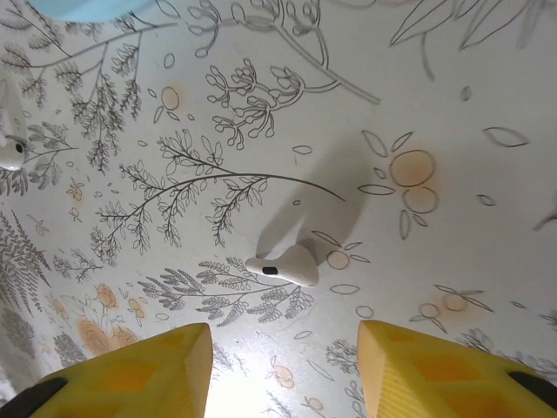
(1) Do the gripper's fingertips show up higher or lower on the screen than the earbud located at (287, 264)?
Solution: Lower.
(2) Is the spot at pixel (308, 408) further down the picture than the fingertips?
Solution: Yes.
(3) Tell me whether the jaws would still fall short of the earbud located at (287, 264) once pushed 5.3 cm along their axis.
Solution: No.
